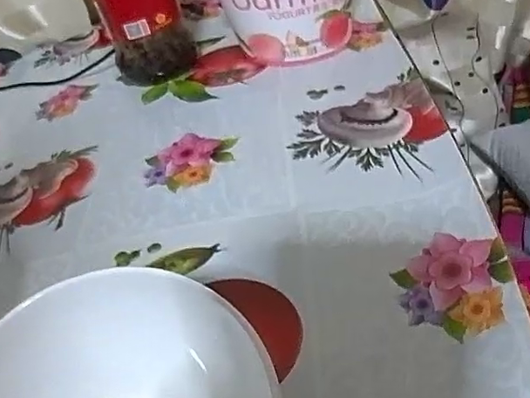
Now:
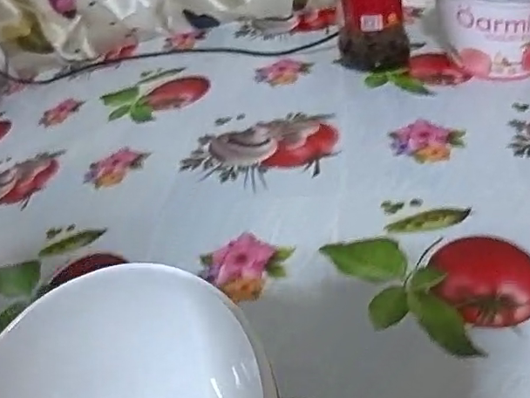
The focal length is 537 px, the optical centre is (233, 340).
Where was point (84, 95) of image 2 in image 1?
out of view
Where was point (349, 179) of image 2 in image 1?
[91, 227]
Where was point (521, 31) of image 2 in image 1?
[312, 1]
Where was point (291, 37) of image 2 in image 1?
[86, 56]
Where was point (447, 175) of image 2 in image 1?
[202, 202]
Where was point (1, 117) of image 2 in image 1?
out of view
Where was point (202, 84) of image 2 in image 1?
out of view
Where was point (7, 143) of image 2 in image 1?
out of view
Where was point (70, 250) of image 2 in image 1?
out of view
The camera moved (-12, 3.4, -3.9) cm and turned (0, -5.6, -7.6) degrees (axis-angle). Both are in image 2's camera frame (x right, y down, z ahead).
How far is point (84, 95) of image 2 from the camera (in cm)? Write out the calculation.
Same point in image 1: out of view, so can't triangulate
Depth ≈ 53.9 cm
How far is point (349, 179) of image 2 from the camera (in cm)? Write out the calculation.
Same point in image 1: (91, 227)
Lens distortion: too large to triangulate
Depth ≈ 34.1 cm
